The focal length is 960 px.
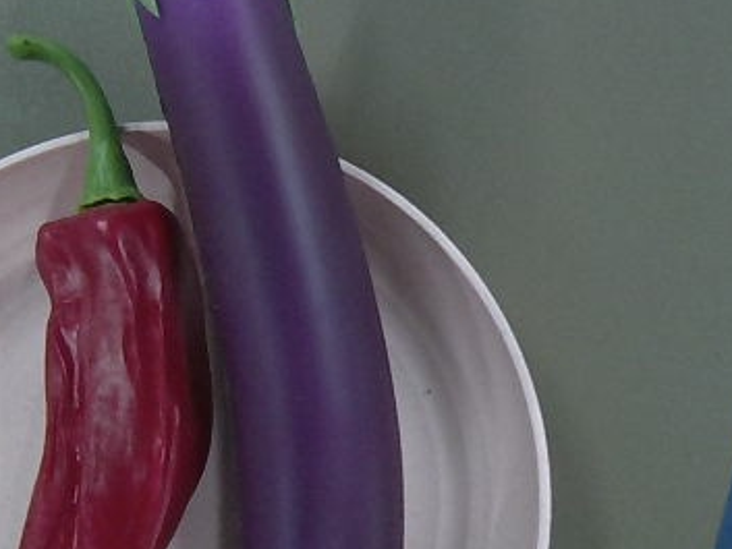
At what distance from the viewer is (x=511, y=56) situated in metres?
0.30

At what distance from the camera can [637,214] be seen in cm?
28.1

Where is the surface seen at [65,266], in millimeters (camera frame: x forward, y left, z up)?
(243, 74, 2)

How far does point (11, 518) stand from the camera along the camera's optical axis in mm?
264

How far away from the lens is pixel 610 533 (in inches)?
10.18

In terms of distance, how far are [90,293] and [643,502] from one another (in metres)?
0.16

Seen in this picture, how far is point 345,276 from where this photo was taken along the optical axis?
21.4 centimetres

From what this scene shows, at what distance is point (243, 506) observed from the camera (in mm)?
227

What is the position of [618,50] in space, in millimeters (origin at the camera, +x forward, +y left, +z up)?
(295, -77, 68)

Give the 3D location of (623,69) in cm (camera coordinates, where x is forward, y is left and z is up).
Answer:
(29.3, -7.8, 6.2)

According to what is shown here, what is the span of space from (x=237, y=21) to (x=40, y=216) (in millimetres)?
99

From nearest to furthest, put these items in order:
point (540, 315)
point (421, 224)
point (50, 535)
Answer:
1. point (50, 535)
2. point (421, 224)
3. point (540, 315)

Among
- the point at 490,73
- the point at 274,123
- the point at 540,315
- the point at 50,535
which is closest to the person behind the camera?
the point at 274,123

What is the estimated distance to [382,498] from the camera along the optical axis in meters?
0.21

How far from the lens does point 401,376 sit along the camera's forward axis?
10.63 inches

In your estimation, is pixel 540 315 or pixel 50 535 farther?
pixel 540 315

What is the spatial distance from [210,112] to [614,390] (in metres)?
0.14

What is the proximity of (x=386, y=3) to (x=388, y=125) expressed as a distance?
40 mm

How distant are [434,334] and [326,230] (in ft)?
0.21

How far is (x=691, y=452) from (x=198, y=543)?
0.14 m

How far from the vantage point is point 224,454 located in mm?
265
